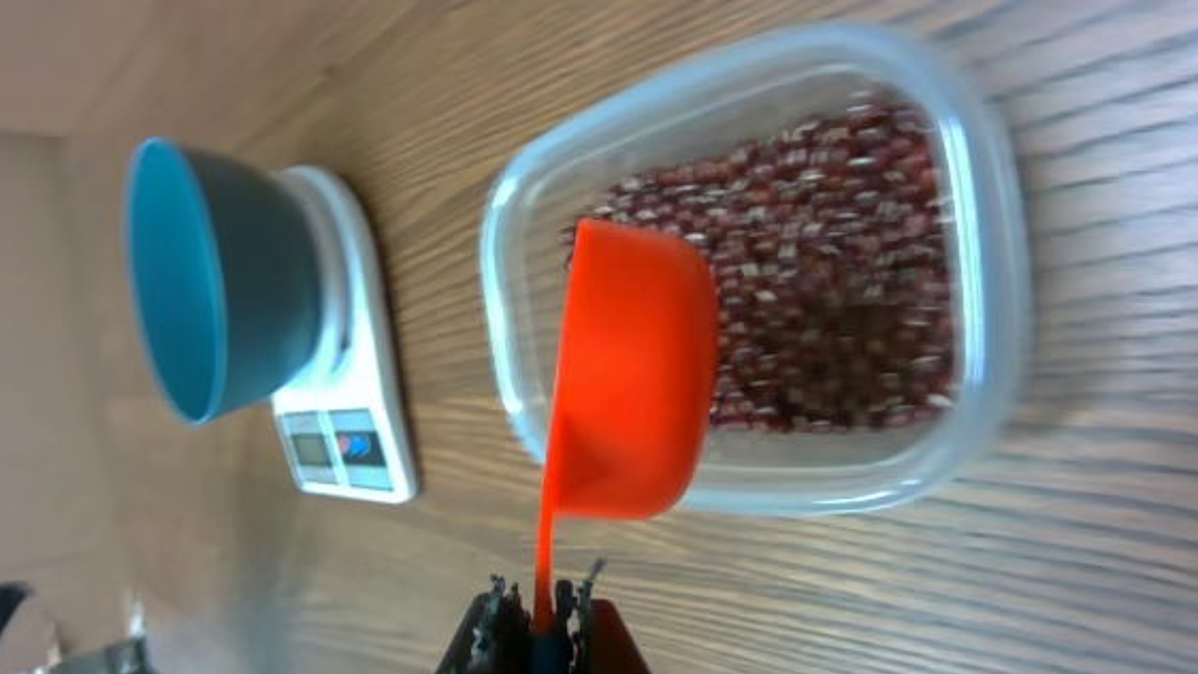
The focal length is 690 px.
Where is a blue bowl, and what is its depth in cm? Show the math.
Pixel: (220, 237)
Endpoints: (203, 151), (247, 403)
Size in the image = √((247 - 203)² + (403 - 151)²) = 256 px
Real size ≈ 13.8 cm
Distance = focal length × real size / size in the image = 690 × 13.8 / 256 = 37.2 cm
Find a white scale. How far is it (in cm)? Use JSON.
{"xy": [340, 406], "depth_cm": 44.9}
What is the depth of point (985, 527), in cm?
21.0
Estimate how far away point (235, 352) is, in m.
0.362
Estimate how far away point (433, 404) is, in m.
0.412
